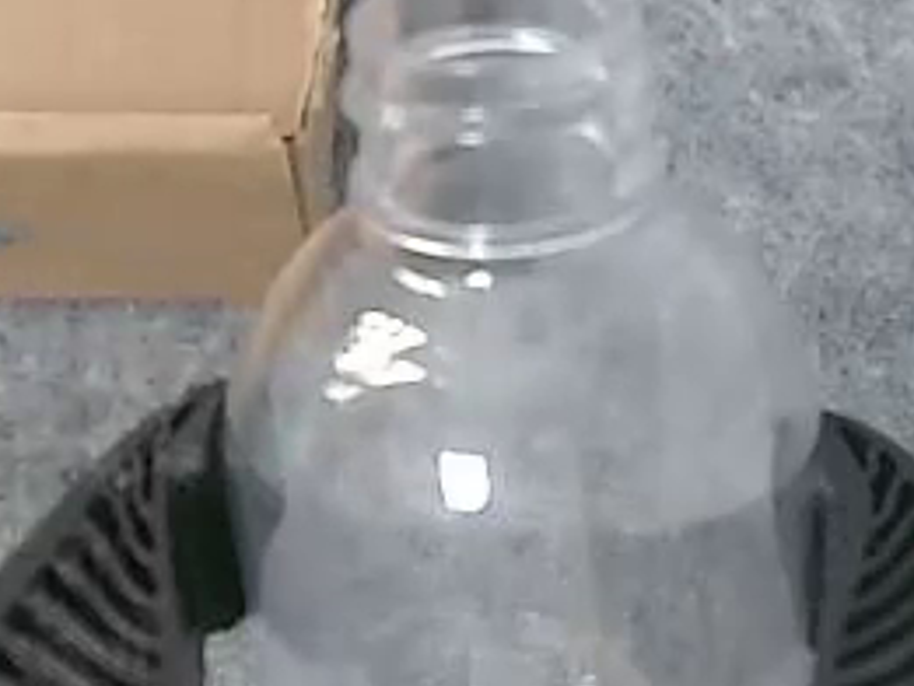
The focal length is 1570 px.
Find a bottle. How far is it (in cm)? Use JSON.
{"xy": [523, 404], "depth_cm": 11.8}
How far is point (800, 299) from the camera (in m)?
0.226
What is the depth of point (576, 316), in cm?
11.9
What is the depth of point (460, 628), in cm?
12.0
